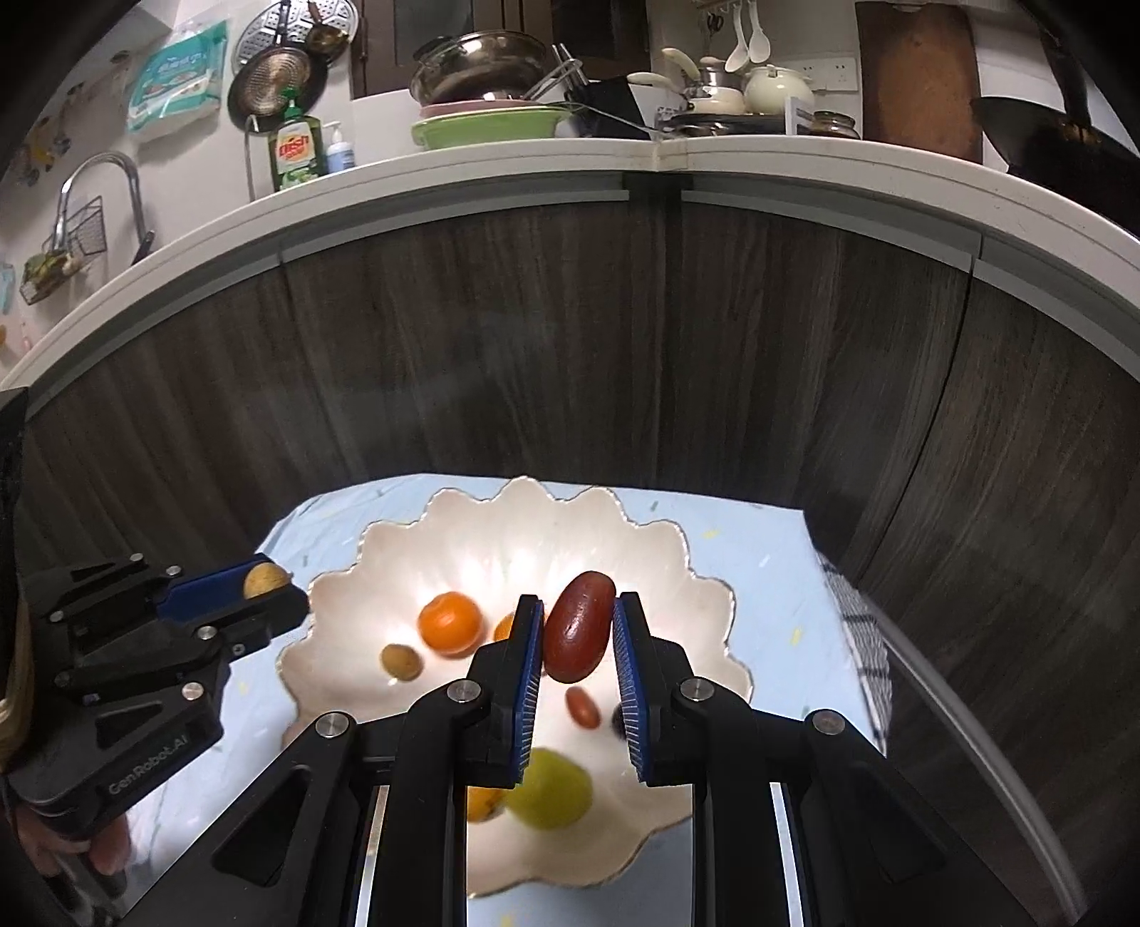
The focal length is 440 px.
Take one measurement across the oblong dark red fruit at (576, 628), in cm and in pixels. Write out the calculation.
Actual size ≈ 3.3 cm
Endpoints: (568, 684), (586, 571)
Apparent size = sqrt((586 - 568)^2 + (684 - 571)^2) = 114 px
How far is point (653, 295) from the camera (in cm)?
52.9
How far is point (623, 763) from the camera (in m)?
0.225
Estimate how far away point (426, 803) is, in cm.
5.0
